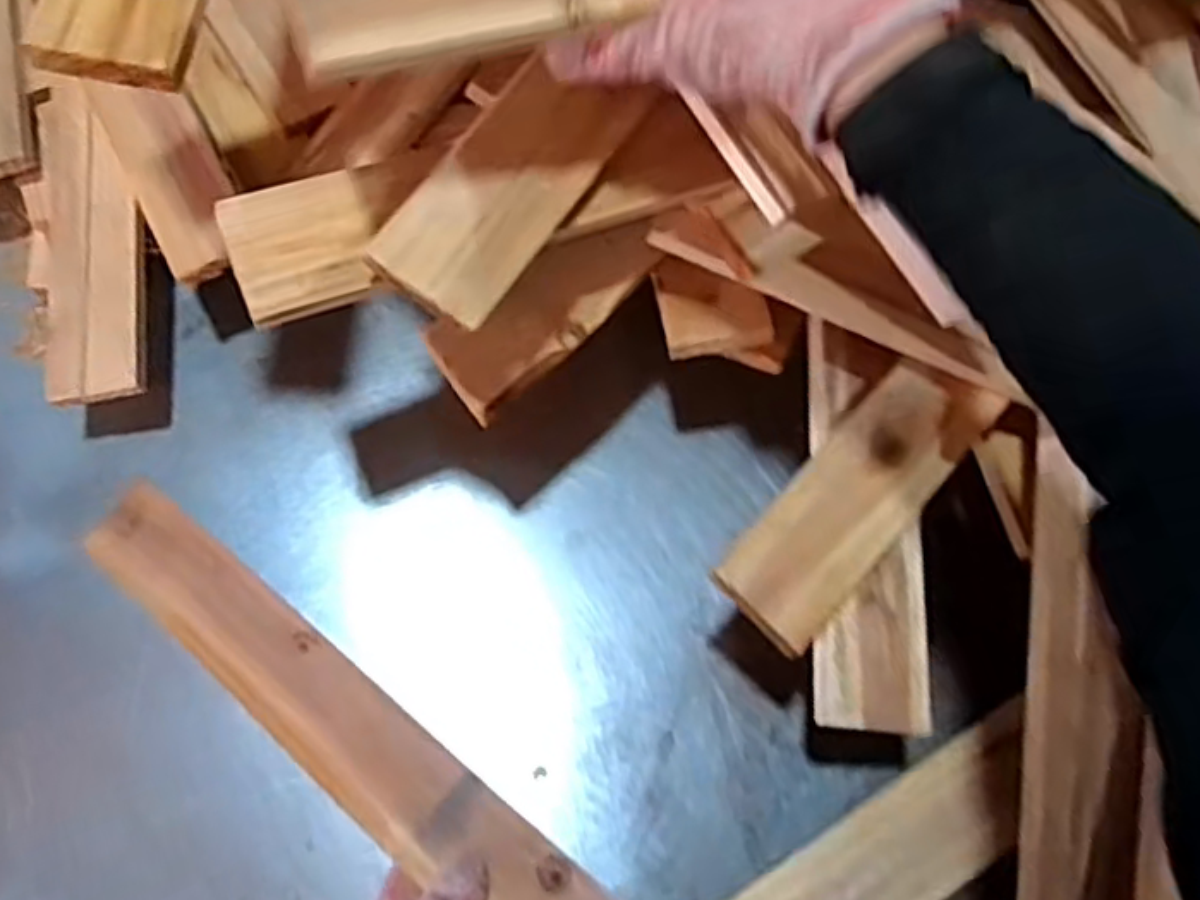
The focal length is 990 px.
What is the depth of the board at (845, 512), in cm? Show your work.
Opposite edges: (958, 382), (752, 626)
Physical span ≈ 17.1 cm
Span in pixels = √((958 - 752)² + (626 - 382)²) = 319 px
Depth = focal length × physical span / span in pixels = 990 × 17.1 / 319 = 53.1 cm
